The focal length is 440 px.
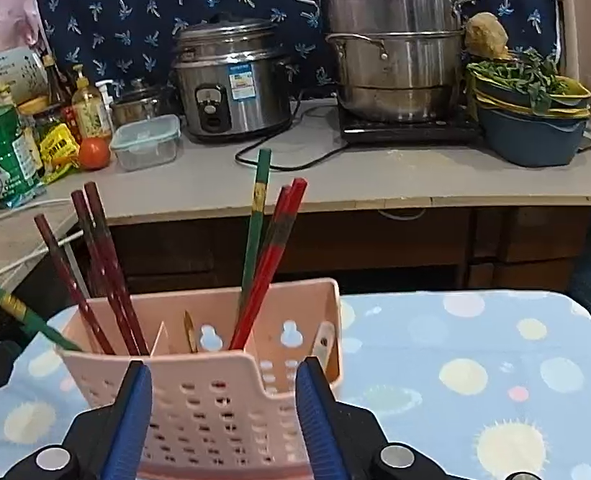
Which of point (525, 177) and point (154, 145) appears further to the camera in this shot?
point (154, 145)

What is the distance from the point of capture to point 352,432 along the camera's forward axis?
8.7cm

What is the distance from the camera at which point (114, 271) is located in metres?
0.291

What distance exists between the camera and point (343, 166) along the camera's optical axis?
2.555 ft

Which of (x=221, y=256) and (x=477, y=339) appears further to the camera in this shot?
(x=221, y=256)

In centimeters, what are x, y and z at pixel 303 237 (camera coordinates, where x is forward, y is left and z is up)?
(79.7, -1.4, 0.5)

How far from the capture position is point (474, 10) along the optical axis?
95.1cm

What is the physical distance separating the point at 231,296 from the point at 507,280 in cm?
72.8

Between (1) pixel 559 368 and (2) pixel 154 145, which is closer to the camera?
(1) pixel 559 368

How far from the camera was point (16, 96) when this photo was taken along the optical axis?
3.238 feet

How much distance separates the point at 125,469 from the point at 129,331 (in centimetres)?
23.7

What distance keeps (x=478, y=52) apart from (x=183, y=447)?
36.34 inches

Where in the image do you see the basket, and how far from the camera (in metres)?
(214, 385), 0.256 metres

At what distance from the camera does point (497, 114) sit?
2.320 ft

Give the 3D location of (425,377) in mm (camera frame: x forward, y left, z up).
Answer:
(389, -123, -124)

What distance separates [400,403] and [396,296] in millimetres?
154

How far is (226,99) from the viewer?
887 mm

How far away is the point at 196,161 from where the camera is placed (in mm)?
881
